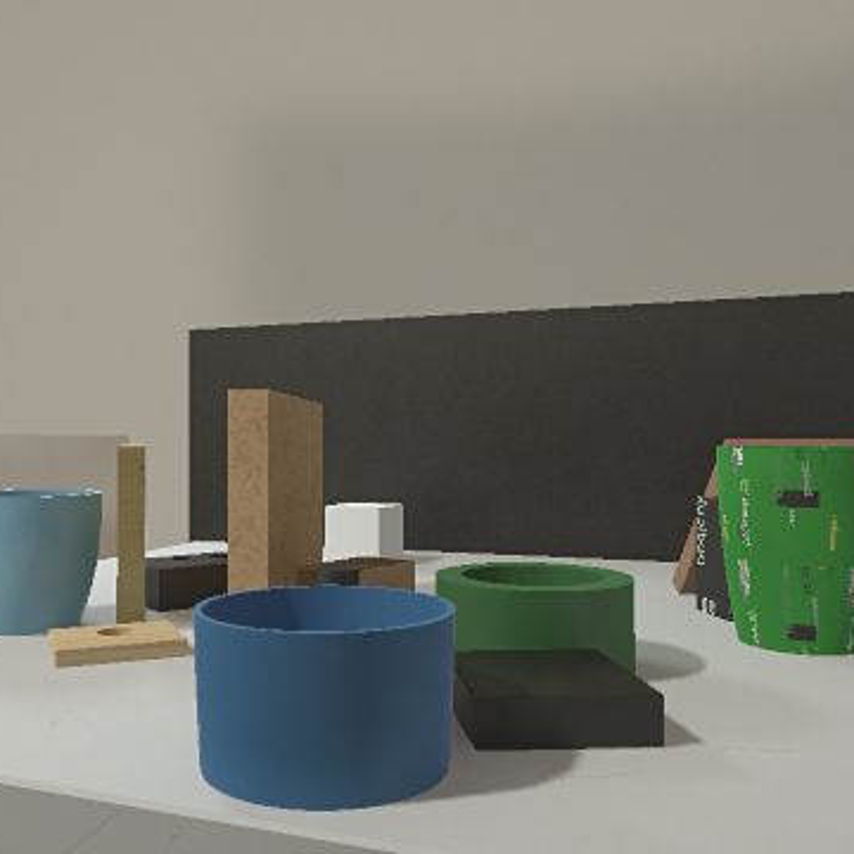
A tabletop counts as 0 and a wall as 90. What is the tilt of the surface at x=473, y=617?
90°

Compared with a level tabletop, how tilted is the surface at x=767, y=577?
83°

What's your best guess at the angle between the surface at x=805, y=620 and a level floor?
81°

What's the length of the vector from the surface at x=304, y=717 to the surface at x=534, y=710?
10.5 cm

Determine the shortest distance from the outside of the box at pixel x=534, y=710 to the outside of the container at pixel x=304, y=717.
1.1 cm

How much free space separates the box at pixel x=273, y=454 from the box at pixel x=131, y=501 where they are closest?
6.6 cm

